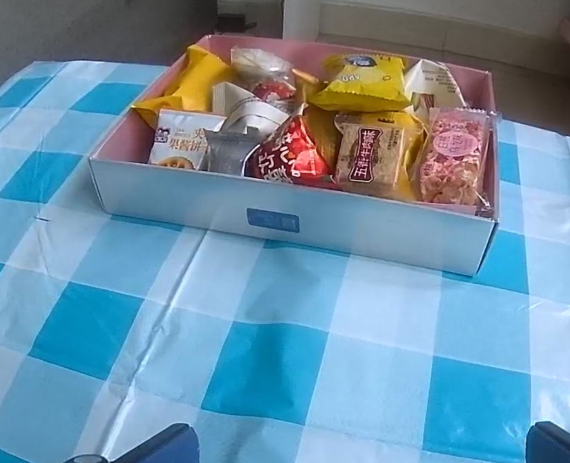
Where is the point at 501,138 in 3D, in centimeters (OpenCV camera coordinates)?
(18.1, -8.4, 41.0)

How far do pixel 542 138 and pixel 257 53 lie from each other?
0.256 metres

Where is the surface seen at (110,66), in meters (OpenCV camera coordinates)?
(-0.185, -0.176, 0.503)

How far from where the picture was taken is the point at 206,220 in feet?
1.058

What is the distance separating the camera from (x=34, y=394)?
248mm

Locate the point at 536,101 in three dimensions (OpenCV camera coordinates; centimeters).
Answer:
(59.2, -33.4, 112.0)

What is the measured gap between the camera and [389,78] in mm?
329

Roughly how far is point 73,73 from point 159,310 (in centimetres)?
32.9

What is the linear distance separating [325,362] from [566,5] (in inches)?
50.29

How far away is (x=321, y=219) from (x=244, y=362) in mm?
93

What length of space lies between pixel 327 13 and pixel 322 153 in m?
1.091

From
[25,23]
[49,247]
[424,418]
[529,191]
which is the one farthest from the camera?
[25,23]

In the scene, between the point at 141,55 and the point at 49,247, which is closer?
the point at 49,247

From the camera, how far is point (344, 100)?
326mm

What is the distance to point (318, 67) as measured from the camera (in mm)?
440

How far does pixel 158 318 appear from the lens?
0.283m

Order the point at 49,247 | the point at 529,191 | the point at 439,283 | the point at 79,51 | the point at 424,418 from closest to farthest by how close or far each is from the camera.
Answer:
the point at 424,418
the point at 439,283
the point at 49,247
the point at 529,191
the point at 79,51

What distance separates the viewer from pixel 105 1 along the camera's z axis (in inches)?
28.73

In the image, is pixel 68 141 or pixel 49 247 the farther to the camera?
pixel 68 141

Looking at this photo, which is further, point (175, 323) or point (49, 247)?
point (49, 247)

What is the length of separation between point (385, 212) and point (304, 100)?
0.110m

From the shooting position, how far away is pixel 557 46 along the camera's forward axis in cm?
117.7

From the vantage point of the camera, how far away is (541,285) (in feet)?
0.957
